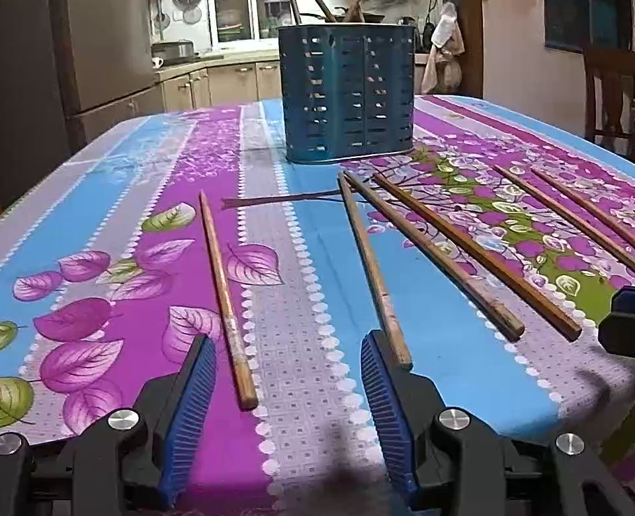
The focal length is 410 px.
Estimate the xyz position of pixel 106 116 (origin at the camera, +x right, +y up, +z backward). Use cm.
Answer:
(-55.1, 36.8, -92.2)

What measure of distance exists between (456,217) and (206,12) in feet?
11.99

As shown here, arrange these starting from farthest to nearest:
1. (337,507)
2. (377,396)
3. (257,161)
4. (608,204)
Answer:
1. (257,161)
2. (608,204)
3. (337,507)
4. (377,396)

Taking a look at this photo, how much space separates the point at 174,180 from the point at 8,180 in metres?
0.82

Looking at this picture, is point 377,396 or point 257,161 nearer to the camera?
point 377,396

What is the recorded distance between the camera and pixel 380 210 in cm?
30.4

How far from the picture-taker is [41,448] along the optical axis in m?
0.07

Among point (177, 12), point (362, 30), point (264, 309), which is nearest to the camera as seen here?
point (264, 309)

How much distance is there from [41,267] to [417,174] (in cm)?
33.5

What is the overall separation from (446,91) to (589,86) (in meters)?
0.82

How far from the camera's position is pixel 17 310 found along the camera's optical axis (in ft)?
0.66

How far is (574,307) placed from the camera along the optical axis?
193 millimetres

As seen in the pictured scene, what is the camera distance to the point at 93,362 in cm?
16.9

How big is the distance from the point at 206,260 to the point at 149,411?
0.17 meters

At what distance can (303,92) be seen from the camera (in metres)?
0.38

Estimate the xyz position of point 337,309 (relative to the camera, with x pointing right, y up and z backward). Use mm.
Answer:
(10, -26, -205)

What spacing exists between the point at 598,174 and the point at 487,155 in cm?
14.0

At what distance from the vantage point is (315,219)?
0.30 m

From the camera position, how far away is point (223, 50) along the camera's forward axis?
3.27 metres

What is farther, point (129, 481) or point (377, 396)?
point (377, 396)

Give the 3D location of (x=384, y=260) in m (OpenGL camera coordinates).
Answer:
(0.041, -0.002, -0.245)

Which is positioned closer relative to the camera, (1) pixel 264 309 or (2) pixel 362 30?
(1) pixel 264 309

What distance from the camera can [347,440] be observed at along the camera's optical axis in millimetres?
138
